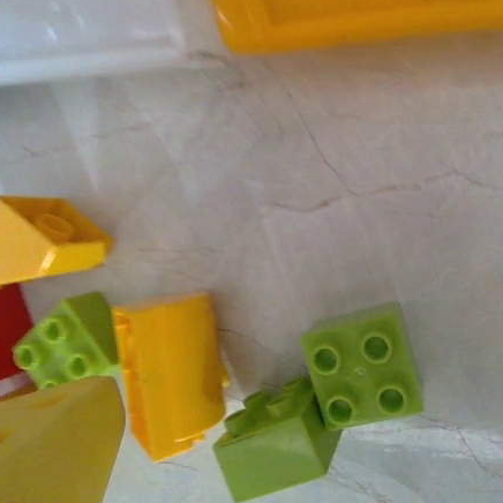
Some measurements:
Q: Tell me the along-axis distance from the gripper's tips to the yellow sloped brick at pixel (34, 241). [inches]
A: 2.6
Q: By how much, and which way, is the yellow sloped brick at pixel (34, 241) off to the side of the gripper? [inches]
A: left: 3.8
